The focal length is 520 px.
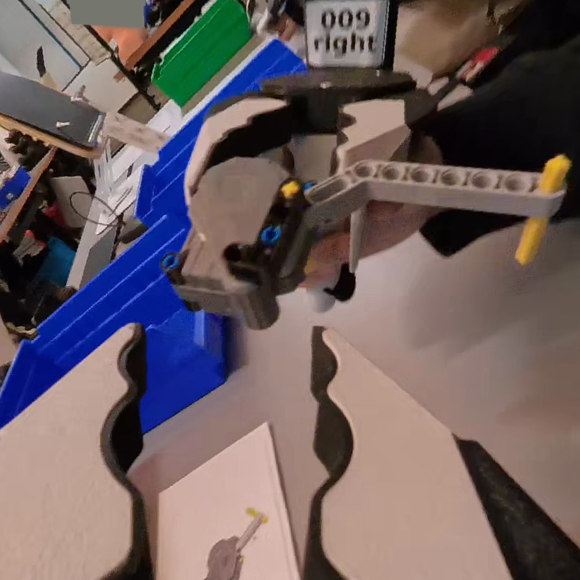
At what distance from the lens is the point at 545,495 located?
26.3 centimetres

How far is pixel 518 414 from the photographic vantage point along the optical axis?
0.994 ft

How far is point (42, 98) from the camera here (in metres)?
1.23

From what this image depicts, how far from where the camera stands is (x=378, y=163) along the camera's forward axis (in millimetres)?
167

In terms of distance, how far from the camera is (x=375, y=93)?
0.856 feet

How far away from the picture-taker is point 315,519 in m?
0.07

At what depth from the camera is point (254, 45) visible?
4.878 feet

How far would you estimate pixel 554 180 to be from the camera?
14.4 centimetres

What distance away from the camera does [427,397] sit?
0.35 m
